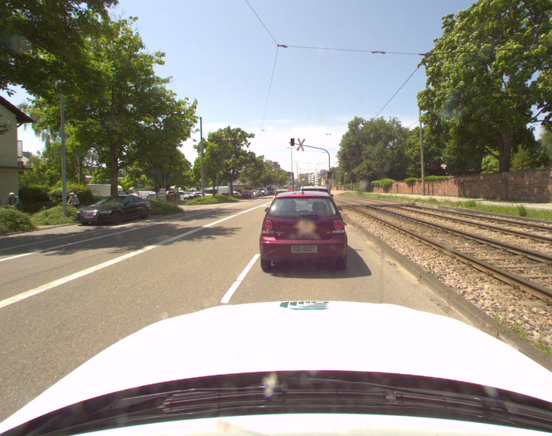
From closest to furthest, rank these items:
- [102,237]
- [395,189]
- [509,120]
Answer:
[102,237], [509,120], [395,189]

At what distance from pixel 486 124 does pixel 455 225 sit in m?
11.8

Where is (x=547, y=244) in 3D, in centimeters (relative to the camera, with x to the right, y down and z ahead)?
(686, 67, 719)

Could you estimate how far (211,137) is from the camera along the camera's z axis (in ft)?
135

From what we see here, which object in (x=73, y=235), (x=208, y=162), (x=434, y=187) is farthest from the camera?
(x=208, y=162)

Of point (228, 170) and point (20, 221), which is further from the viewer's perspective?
point (228, 170)

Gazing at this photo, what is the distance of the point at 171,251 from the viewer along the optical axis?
25.7 ft

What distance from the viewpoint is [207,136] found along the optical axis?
139 feet

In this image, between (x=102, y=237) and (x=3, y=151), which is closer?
(x=102, y=237)

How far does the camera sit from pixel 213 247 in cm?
812

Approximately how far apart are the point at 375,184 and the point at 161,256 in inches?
2363

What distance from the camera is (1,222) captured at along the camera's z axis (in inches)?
517

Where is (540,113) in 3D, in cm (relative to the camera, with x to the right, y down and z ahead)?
(1929, -746, 1985)

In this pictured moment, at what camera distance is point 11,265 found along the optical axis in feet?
23.8

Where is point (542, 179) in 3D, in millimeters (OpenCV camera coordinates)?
(16439, -2294, 17197)

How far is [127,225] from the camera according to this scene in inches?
630

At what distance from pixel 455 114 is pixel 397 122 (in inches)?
1999

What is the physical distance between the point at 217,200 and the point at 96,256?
31.1 metres

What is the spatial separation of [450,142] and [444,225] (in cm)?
1533

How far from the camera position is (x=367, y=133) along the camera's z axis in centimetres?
6601

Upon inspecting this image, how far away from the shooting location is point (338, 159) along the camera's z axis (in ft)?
254

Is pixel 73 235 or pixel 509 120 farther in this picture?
pixel 509 120

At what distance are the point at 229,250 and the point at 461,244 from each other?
19.9 ft
